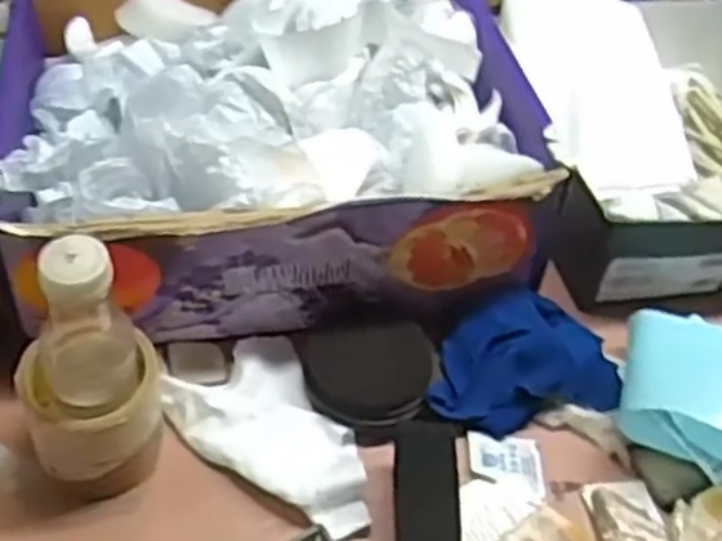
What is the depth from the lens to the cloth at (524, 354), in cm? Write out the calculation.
Edges: (429, 385), (621, 384)
Actual span parallel to the image plane ~ 13.7 cm
Span in pixels = sqrt((621 - 429)**2 + (385 - 384)**2) = 192 px
Focal length ~ 930 px
Distance from the camera = focal length * actual span / span in pixels = 930 * 13.7 / 192 = 66.4 cm
